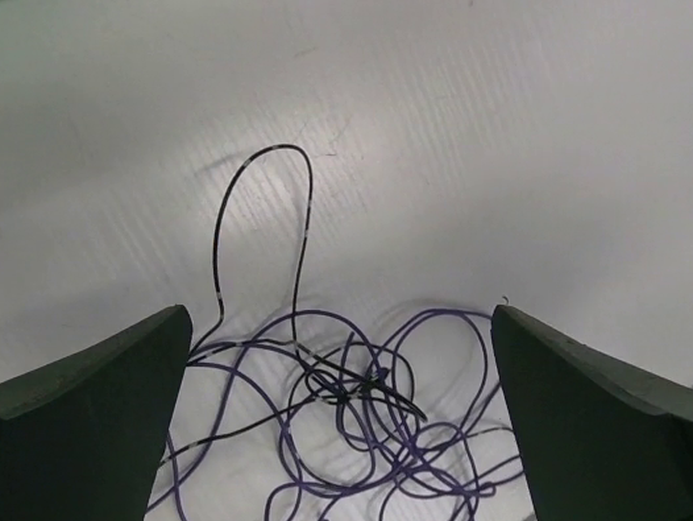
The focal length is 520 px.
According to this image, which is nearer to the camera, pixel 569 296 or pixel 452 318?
pixel 452 318

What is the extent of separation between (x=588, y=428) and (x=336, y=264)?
0.498ft

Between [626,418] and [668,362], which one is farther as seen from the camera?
[668,362]

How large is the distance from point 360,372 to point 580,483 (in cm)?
15.3

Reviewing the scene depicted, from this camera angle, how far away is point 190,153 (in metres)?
0.206

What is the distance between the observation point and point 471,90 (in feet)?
0.808

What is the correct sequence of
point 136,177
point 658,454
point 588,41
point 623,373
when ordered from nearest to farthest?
point 658,454 < point 623,373 < point 136,177 < point 588,41

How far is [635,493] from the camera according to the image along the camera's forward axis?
2.99 inches

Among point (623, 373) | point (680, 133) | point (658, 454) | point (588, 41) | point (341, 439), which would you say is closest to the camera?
point (658, 454)

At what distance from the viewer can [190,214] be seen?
209 mm

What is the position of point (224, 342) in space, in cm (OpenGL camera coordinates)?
(-5.1, -3.4, -21.8)

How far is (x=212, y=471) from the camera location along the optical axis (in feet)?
0.730

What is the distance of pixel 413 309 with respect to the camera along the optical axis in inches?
9.75

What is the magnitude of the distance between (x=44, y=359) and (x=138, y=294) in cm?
4.2

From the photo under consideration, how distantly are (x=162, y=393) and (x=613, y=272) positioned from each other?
0.839 feet

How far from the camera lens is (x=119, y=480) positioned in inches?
4.04

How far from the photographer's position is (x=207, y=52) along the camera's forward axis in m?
0.204

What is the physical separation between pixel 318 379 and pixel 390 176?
0.321 feet

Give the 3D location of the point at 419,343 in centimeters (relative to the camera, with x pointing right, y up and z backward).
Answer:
(3.5, -4.0, -25.1)

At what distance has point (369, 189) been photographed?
0.234m

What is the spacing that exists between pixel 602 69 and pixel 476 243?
0.118 m

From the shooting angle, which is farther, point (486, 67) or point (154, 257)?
point (486, 67)

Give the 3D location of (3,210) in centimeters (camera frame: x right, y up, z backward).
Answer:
(-12.5, 1.8, -18.6)
